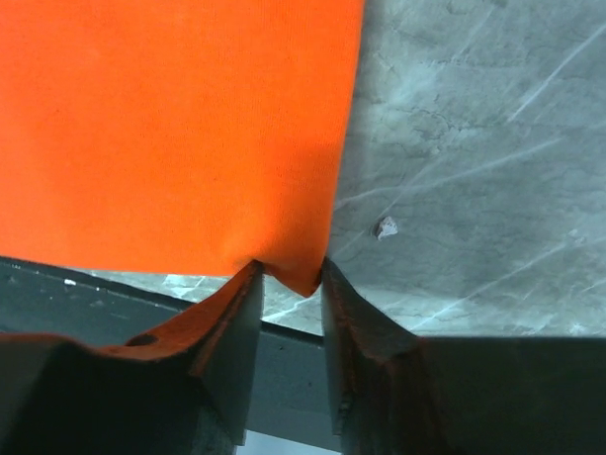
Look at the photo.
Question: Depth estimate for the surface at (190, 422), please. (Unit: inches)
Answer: 2.5

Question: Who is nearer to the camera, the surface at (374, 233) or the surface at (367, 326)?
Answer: surface at (367, 326)

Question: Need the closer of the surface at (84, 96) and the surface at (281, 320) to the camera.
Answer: surface at (84, 96)

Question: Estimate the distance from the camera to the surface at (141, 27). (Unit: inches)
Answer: 3.8

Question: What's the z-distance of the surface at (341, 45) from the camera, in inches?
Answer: 3.7

